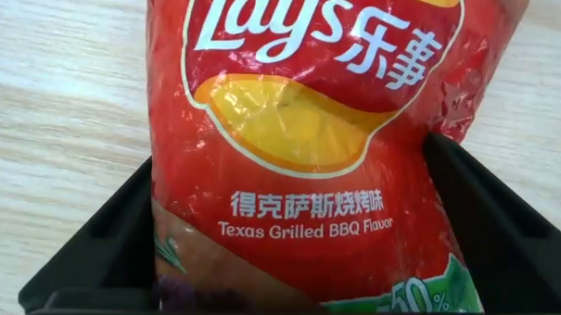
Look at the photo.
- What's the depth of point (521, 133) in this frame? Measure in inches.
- 5.6 in.
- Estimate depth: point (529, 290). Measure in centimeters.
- 7.0 cm.
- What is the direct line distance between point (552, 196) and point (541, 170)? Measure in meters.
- 0.013 m.
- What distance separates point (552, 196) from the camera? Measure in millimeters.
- 140 mm.
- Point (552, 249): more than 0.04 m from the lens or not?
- Yes.
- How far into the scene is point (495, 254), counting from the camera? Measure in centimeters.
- 8.1 cm.
